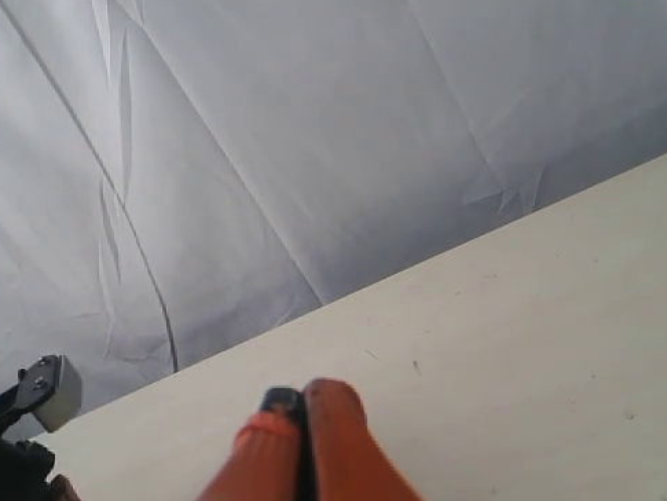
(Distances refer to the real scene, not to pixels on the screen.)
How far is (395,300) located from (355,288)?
0.152 meters

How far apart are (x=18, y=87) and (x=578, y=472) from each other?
656mm

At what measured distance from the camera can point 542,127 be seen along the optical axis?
0.716m

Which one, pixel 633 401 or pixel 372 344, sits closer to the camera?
pixel 633 401

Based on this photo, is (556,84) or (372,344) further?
(556,84)

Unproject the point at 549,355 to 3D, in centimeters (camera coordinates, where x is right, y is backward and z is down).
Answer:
(15.0, -47.9, 7.3)

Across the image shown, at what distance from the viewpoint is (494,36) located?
679 mm

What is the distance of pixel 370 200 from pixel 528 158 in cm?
17.3

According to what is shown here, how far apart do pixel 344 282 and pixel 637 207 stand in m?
0.335

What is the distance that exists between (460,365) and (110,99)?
46.6 cm

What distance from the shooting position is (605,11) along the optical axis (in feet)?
2.178

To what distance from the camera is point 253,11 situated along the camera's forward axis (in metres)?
0.680

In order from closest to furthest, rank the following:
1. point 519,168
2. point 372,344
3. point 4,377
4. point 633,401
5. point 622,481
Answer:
point 622,481 → point 633,401 → point 372,344 → point 519,168 → point 4,377

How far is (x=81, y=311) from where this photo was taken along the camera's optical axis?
0.849 meters

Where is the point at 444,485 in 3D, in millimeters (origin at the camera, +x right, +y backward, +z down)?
(68, -421, 144)

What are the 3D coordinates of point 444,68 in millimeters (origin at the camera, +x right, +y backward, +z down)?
(113, -695, -185)

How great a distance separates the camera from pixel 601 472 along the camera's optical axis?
0.373m

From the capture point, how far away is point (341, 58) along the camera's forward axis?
696mm

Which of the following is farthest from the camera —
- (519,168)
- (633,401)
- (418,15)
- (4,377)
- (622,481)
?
(4,377)

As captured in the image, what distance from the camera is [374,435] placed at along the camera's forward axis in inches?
19.59

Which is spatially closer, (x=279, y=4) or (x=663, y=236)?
(x=663, y=236)

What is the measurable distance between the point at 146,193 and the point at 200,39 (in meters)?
0.187

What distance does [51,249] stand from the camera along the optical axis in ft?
2.661
